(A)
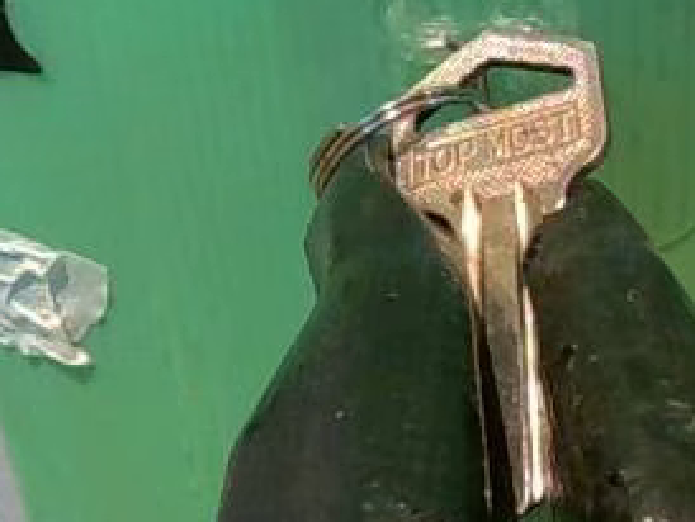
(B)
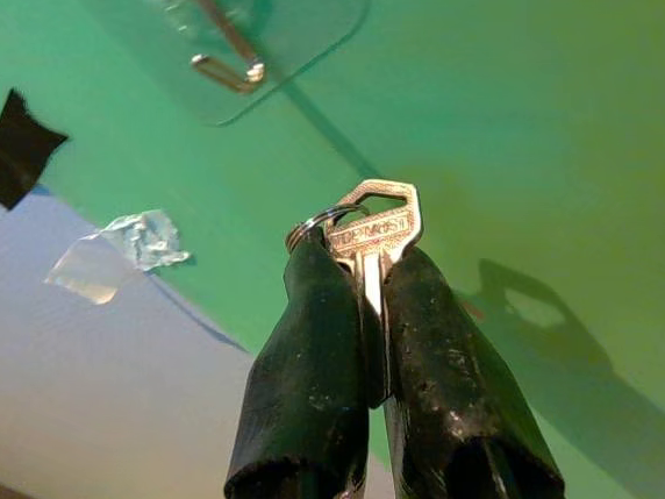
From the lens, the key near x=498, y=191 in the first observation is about 10.0 cm away.
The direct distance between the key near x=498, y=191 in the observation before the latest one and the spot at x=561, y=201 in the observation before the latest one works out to 0.6 cm.
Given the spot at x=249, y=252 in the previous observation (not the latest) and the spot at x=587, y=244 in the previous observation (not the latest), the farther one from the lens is the spot at x=249, y=252 in the previous observation (not the latest).
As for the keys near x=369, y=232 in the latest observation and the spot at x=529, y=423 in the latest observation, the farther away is the keys near x=369, y=232 in the latest observation.
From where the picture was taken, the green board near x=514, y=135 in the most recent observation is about 10.9 cm away.
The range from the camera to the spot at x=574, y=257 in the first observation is 7.8 cm.
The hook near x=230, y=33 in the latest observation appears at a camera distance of 10.8 cm.
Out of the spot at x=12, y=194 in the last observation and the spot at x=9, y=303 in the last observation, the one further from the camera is the spot at x=9, y=303 in the last observation.
